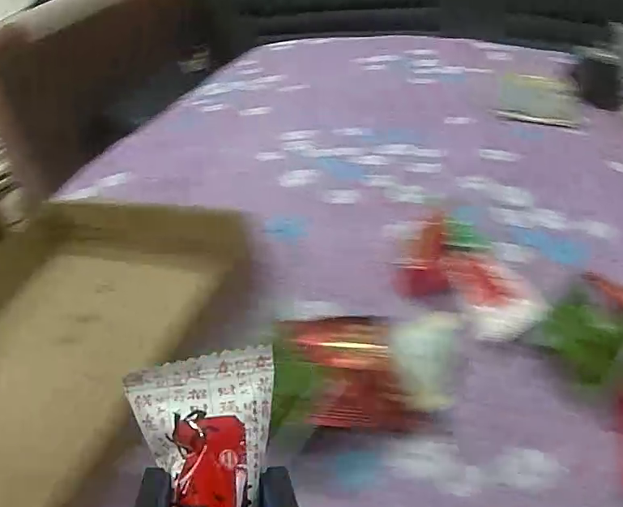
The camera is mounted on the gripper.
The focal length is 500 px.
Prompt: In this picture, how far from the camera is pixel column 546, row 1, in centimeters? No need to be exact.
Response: Maybe 115 cm.

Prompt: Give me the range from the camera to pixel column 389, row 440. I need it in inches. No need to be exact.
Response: Somewhere near 8 in.

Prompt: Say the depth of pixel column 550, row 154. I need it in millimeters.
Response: 385 mm.

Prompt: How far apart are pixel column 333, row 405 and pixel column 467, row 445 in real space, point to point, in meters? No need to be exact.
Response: I get 0.07 m.

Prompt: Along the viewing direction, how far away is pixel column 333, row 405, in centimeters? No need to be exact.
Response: Roughly 21 cm.

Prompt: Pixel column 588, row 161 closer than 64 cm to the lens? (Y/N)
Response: Y.

